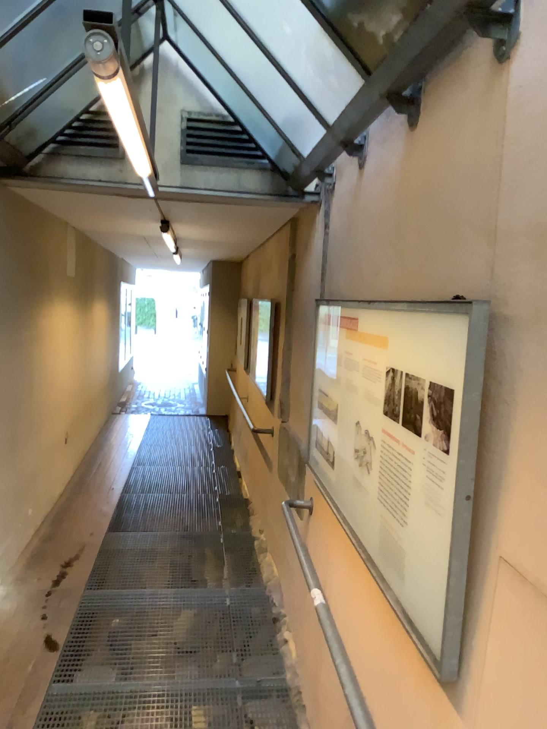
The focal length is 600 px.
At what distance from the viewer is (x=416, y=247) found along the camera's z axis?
190 centimetres

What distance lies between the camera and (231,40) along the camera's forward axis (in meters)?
2.74

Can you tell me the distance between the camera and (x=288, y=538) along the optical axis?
407 centimetres

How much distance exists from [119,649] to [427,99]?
3105 millimetres

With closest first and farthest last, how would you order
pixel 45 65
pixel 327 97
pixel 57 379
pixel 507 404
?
pixel 507 404, pixel 327 97, pixel 45 65, pixel 57 379

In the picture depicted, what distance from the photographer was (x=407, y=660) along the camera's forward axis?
5.49 feet

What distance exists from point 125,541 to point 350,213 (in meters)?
3.23

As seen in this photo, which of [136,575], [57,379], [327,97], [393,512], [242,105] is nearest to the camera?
[393,512]

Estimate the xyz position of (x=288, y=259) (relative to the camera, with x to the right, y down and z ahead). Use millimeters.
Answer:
(105, -829, 4840)

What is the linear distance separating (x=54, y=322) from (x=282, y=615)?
2846 mm

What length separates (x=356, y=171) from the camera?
258 centimetres

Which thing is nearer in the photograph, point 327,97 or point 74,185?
point 327,97

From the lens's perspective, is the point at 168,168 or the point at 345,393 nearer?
the point at 345,393

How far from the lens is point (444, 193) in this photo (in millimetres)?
1685

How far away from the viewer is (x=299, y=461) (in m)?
4.00

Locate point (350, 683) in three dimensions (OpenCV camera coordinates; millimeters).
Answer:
(221, 936, 1756)

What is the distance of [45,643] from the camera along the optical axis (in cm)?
331

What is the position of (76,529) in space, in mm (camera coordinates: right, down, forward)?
(-1561, 1322, 4758)

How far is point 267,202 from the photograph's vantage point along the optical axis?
12.5ft

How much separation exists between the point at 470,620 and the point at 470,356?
2.00ft

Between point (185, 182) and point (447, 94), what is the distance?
2293 millimetres

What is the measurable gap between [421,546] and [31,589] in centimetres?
316

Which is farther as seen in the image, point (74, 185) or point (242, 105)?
point (74, 185)
